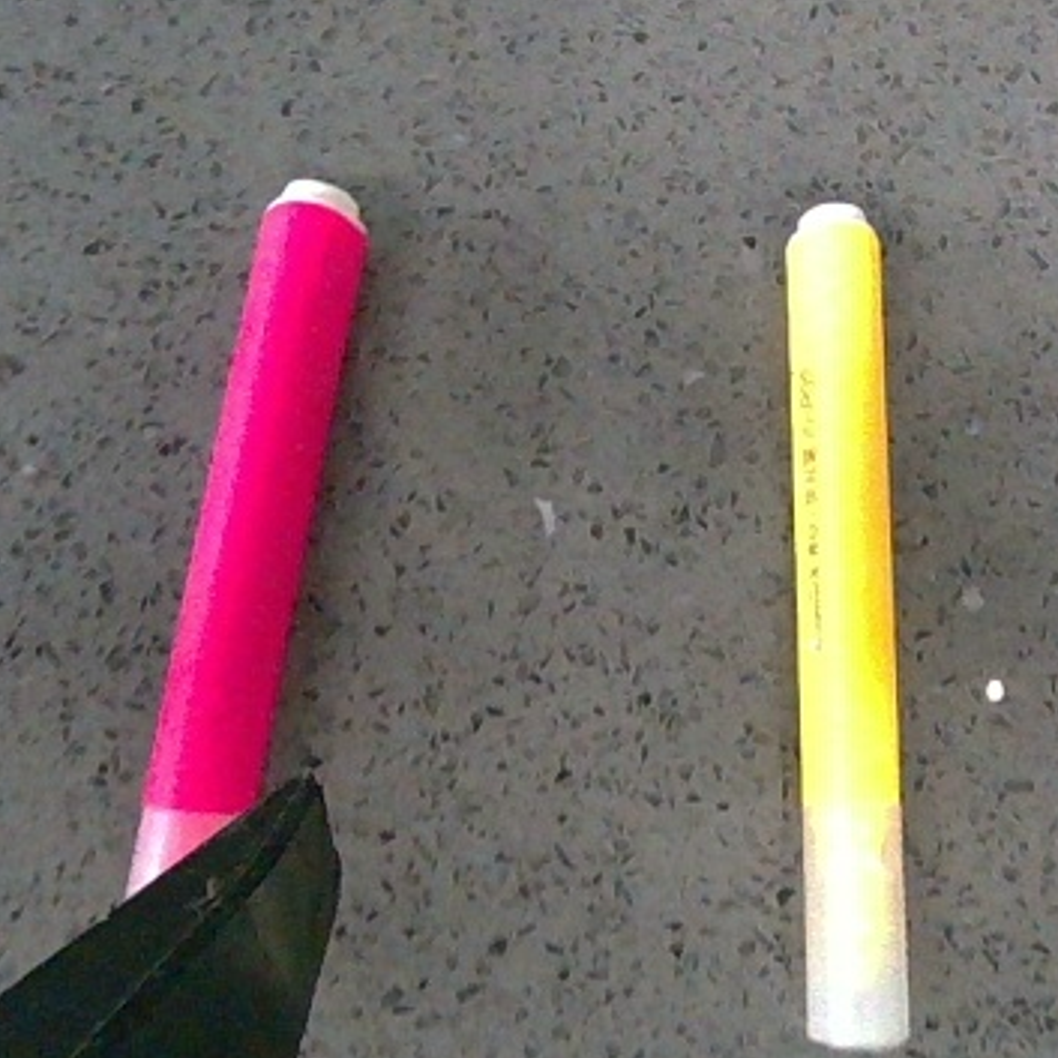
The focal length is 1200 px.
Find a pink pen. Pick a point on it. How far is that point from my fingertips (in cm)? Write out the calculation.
Where the fingertips would meet: pixel (802, 822), depth ≈ 10.0 cm
Pink pen: pixel (283, 376), depth ≈ 17.7 cm
Ahead = object depth − fingertip depth = 17.7 − 10.0 = 7.7 cm
Right of the fingertips ≈ -7.1 cm
Down from the fingertips ≈ -4.9 cm
Straight-line distance = √(ahead² + right² + down²) = √(7.7² + (-7.1)² + (-4.9)²) = 11.6 cm
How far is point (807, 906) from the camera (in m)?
0.177
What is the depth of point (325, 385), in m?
0.181
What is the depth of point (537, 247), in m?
0.198
